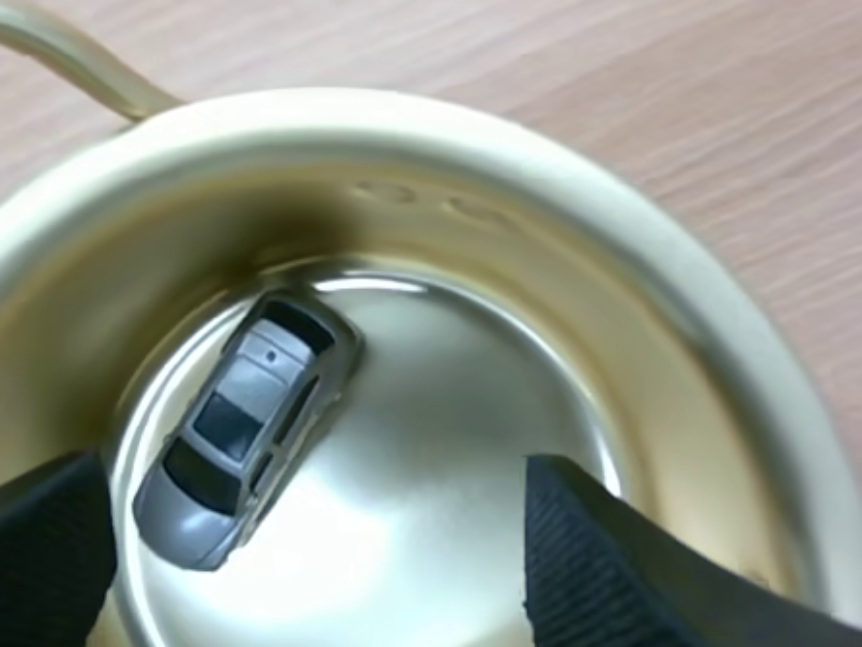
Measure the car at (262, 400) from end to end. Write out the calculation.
Real size ~ 7.2 cm
Endpoints: (163, 559), (324, 303)
Size in the image = sqrt((324 - 163)**2 + (559 - 303)**2) = 302 px
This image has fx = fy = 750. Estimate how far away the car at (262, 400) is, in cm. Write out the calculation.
Distance = focal length * real size / size in the image = 750 * 7.2 / 302 = 17.9 cm
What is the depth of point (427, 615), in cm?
17.8
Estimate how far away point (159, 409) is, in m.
0.184
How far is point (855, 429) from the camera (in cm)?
17.7
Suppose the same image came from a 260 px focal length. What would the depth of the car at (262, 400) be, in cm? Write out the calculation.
Distance = focal length * real size / size in the image = 260 * 7.2 / 302 = 6.2 cm
